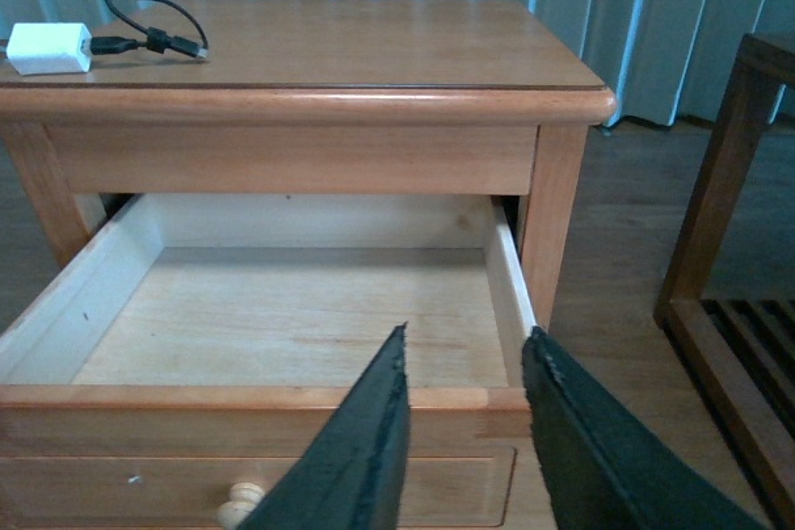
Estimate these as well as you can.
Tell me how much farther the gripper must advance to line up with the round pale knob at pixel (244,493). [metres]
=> 0.092m
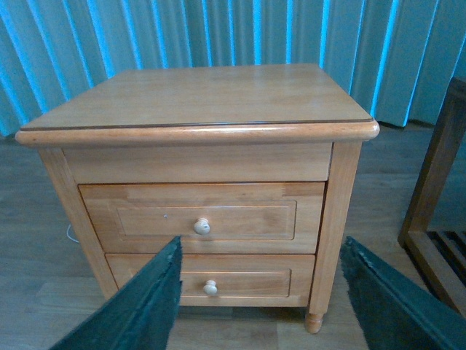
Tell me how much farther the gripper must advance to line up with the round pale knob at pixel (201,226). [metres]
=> 0.271m
